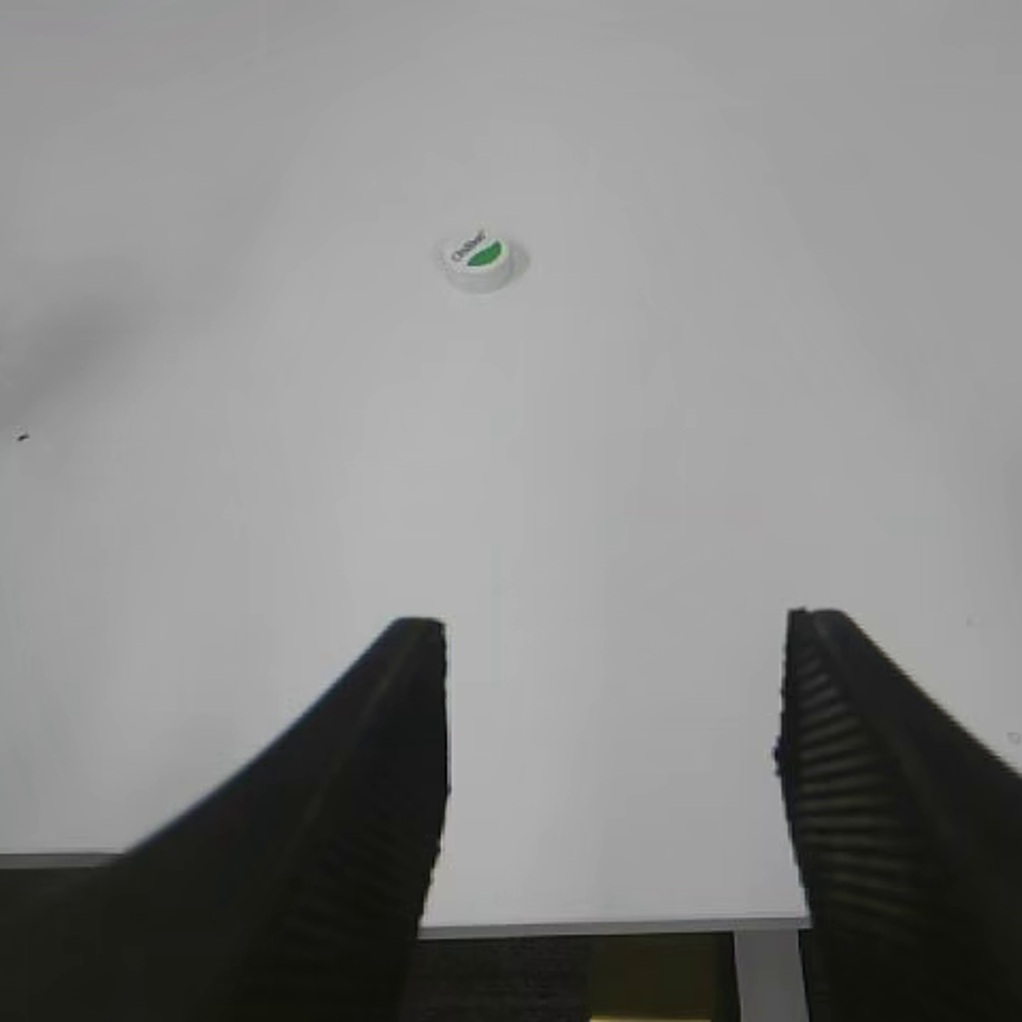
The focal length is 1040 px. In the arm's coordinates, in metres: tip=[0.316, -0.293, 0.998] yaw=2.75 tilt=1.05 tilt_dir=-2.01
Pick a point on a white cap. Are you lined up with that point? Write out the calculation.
White cap: pixel (477, 260)
Spot straight below the gripper: (545, 1013)
Gap right in the picture ≈ -0.039 m
Gap up in the picture ≈ 0.299 m
Picture right, in the arm's axes = (cos(yaw), sin(yaw)) = (cos(2.75), sin(2.75)) = (-0.924, 0.382)
Picture up, in the arm's axes = (-sin(yaw), cos(yaw)) = (-0.382, -0.924)
Move = gap right * picture right + gap up * picture up = -0.039 * (-0.924, 0.382) + 0.299 * (-0.382, -0.924) = (-0.078, -0.291) m
Goal = tip + move = (0.316, -0.293) + (-0.078, -0.291) = (0.238, -0.584) m
Distance to move = sqrt((-0.078)^2 + (-0.291)^2) = 0.301 m
Lined up (within 0.02 m)? 0.301 >= 0.02, so no
